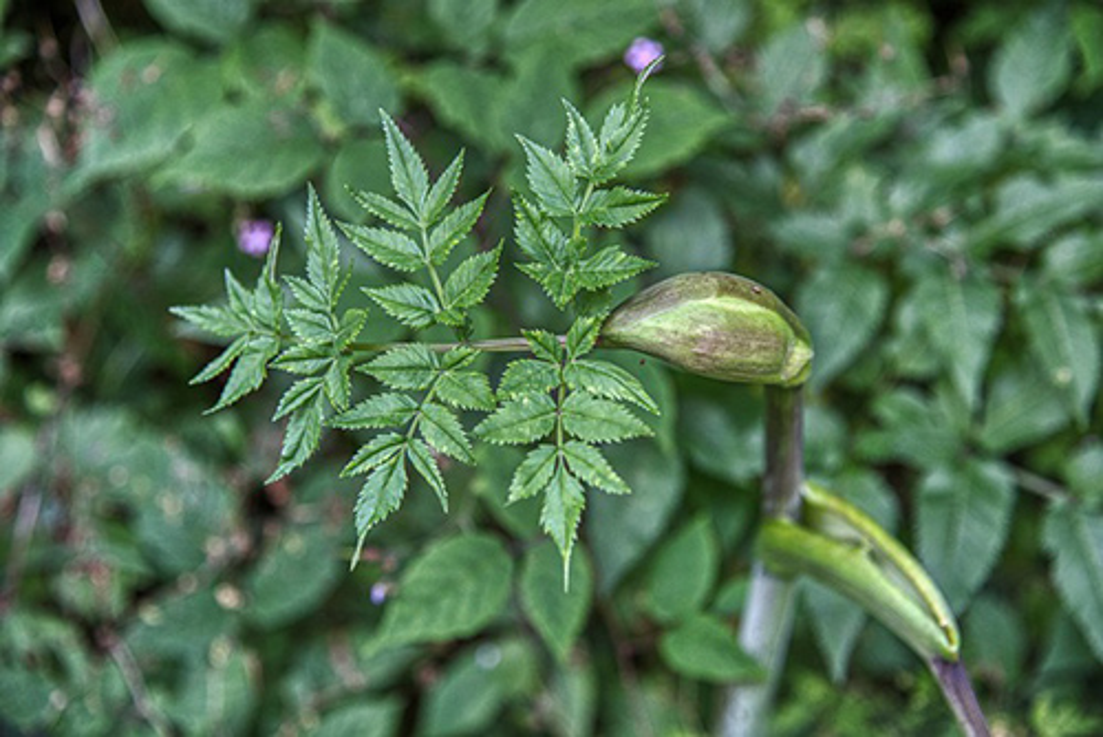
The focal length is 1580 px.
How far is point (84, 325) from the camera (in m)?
0.810
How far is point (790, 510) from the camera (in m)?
0.538
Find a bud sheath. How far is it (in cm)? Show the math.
Pixel: (715, 329)
Edge pixels: (614, 310), (810, 347)
Span in the image = √((810 − 614)² + (347 − 310)²) = 199 px
True span ≈ 5.6 cm
Depth = focal length × true span / span in the image = 1580 × 5.6 / 199 = 44.5 cm
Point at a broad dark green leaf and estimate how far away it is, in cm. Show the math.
Pixel: (248, 151)
Edge pixels: (162, 168), (316, 140)
Span in the image = √((316 − 162)² + (168 − 140)²) = 157 px
True span ≈ 6.8 cm
Depth = focal length × true span / span in the image = 1580 × 6.8 / 157 = 68.4 cm
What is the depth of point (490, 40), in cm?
73.1
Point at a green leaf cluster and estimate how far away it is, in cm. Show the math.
Pixel: (565, 424)
Edge pixels: (565, 579), (579, 318)
Span in the image = √((579 − 565)² + (579 − 318)²) = 261 px
True span ≈ 7.1 cm
Depth = focal length × true span / span in the image = 1580 × 7.1 / 261 = 43.0 cm
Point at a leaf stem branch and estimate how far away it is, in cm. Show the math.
Pixel: (453, 345)
Edge pixels: (347, 349), (565, 343)
Span in the image = √((565 − 347)² + (349 − 343)²) = 218 px
True span ≈ 6.0 cm
Depth = focal length × true span / span in the image = 1580 × 6.0 / 218 = 43.5 cm
